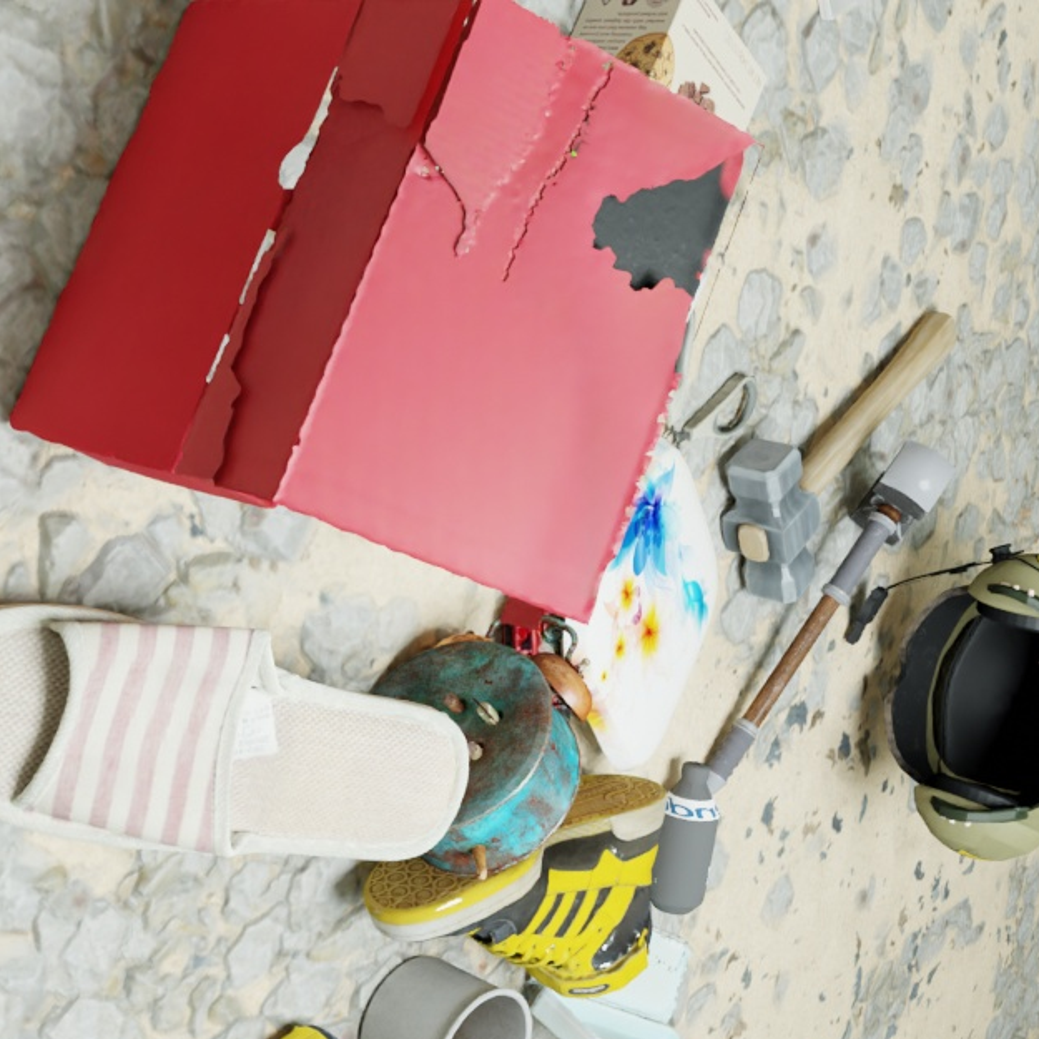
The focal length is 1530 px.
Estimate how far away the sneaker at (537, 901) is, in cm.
93.8
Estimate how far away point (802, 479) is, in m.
1.163
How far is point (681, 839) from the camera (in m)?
1.093
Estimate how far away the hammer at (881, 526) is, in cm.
117.6
